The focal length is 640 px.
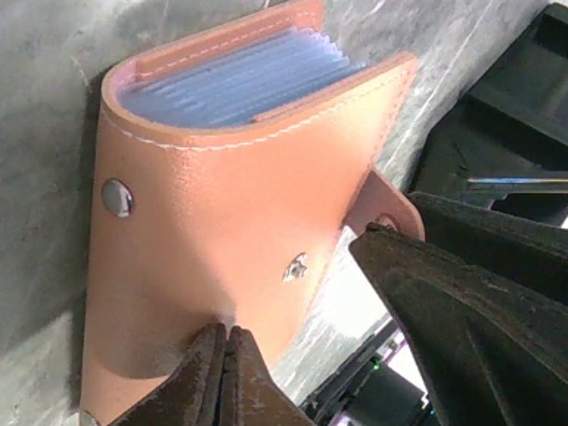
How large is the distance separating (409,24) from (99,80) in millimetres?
137

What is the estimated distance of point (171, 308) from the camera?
128 millimetres

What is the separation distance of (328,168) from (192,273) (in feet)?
0.125

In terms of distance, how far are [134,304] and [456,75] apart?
0.228m

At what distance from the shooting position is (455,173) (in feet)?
1.003

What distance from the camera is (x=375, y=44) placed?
20.3 centimetres

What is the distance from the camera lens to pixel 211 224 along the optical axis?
0.115 m

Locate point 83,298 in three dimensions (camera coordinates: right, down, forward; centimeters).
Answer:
(-4.5, 1.9, 14.0)

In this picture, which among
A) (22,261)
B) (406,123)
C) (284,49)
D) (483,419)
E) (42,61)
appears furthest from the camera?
(406,123)

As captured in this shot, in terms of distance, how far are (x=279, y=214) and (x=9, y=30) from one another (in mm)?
63

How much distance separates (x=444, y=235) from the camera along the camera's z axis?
0.549 ft

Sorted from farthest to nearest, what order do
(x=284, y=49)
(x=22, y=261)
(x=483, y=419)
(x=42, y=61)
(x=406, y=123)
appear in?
(x=406, y=123)
(x=483, y=419)
(x=284, y=49)
(x=22, y=261)
(x=42, y=61)

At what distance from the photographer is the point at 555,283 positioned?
15.0cm

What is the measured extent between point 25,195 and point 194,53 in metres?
0.041

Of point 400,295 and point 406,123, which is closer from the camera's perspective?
point 400,295

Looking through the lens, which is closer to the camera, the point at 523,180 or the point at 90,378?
the point at 90,378

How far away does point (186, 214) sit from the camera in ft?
0.360

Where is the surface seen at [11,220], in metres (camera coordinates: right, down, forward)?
(-0.047, 0.001, 0.107)

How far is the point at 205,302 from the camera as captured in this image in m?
0.132

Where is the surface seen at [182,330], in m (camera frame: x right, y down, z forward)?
(-0.022, 0.025, 0.134)

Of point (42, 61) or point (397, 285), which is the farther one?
point (397, 285)

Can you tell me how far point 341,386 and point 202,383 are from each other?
1.512 ft

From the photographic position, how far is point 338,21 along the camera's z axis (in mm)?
172
